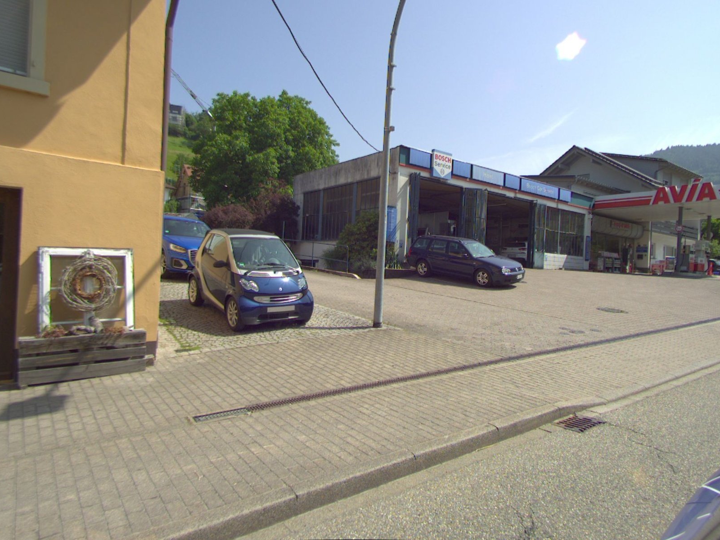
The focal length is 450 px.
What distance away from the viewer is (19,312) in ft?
15.9

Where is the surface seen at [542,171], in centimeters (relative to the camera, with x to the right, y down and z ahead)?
(1604, -834, 3937)

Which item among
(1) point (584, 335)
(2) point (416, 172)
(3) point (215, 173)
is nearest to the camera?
(1) point (584, 335)

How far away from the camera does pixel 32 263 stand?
4950 mm

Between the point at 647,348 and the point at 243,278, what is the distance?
6981 mm

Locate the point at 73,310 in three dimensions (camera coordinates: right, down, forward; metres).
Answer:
(-3.31, 0.45, 5.15)

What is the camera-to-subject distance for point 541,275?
1927 cm

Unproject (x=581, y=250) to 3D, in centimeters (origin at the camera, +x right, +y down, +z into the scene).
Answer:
(1479, -123, 2999)

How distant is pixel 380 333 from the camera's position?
7.49 m

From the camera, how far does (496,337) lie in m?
7.78

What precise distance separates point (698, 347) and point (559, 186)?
67.2ft

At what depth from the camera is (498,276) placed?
1448 cm

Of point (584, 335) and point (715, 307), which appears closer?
point (584, 335)

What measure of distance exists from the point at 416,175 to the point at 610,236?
2479cm

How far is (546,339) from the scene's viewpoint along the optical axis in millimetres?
7884

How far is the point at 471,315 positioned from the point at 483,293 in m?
3.52

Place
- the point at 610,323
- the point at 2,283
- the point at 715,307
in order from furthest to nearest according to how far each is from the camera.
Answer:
the point at 715,307 → the point at 610,323 → the point at 2,283

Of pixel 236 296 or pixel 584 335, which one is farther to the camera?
pixel 584 335

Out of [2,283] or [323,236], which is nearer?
[2,283]

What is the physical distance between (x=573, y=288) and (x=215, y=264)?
12484 mm

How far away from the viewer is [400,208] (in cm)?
1963

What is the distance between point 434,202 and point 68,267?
29528 millimetres

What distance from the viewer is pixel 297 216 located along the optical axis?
27018 millimetres
